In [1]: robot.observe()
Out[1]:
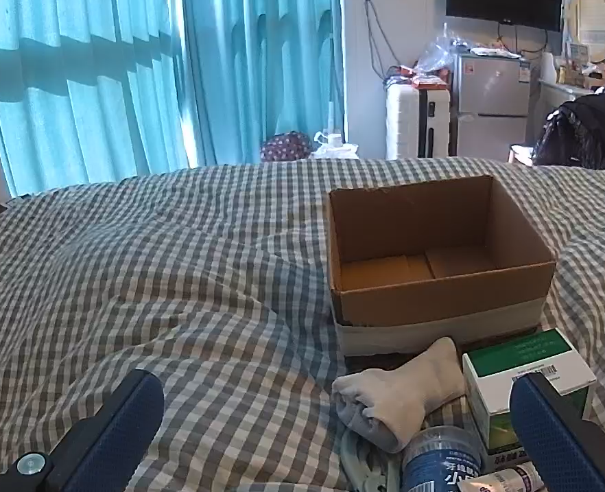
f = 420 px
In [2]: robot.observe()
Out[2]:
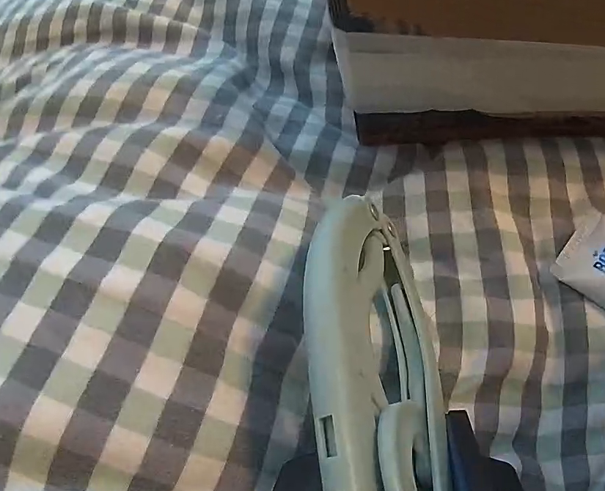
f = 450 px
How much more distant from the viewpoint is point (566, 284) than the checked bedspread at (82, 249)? 3.3 cm
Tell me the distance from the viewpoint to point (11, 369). 8.6 cm
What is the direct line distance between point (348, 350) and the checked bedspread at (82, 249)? 7.9 cm
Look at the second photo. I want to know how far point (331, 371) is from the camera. 8.6 cm
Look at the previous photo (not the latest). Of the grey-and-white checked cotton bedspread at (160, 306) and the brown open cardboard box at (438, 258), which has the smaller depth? the grey-and-white checked cotton bedspread
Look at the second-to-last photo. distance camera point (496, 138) 195.6 cm
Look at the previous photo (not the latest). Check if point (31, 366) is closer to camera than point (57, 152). yes
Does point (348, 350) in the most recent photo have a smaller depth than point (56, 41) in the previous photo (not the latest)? yes
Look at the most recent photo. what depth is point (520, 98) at 17.0 cm
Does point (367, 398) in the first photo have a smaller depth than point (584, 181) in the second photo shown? no
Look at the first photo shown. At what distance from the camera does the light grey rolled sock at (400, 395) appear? 31.8 cm
